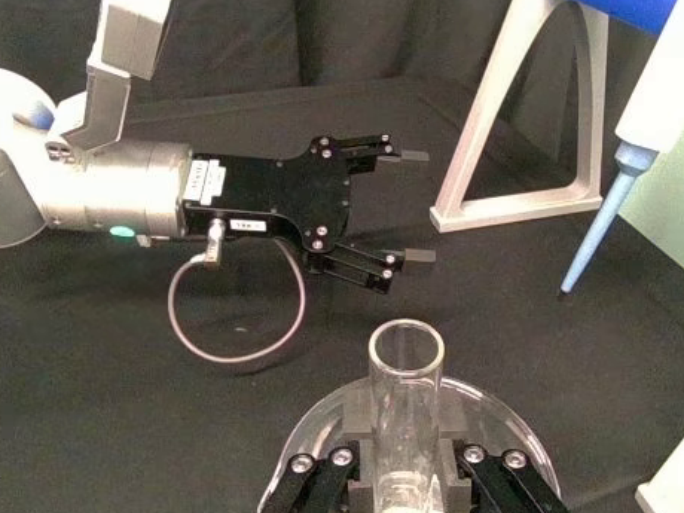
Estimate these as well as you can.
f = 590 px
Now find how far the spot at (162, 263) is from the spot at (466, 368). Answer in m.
0.248 m
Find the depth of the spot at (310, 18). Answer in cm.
71.7 cm
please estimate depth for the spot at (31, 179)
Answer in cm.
31.9 cm
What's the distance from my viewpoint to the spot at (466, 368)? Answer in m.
0.397 m
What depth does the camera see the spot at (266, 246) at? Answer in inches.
19.2 in
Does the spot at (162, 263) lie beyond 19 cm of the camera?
yep
